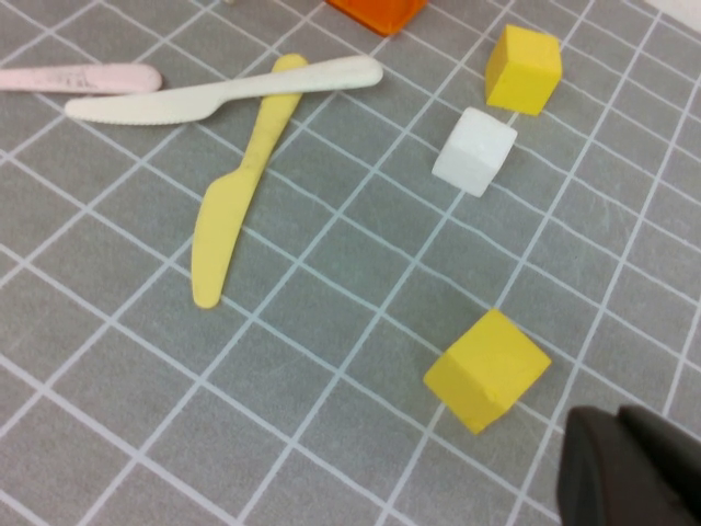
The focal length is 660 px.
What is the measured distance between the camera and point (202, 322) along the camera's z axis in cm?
30.1

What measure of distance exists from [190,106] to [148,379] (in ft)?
0.510

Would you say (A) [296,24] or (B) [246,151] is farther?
(A) [296,24]

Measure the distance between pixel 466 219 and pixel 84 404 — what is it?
0.214 metres

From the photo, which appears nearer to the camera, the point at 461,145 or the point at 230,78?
the point at 461,145

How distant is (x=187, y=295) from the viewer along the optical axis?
307mm

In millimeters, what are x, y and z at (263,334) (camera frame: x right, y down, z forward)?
(-39, 26, 304)

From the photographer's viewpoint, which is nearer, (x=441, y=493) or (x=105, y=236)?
(x=441, y=493)

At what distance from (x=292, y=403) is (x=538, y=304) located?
142 millimetres

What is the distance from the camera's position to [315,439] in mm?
285

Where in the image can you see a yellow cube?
[484,369]

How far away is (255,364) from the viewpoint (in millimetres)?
296

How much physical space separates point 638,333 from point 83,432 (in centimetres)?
27.4

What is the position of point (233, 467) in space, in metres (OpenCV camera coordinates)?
(-0.047, 0.077, 0.272)

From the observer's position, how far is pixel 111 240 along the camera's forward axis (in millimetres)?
312

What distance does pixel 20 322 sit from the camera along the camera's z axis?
284 millimetres

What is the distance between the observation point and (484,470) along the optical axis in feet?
0.967

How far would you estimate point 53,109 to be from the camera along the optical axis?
1.128 feet
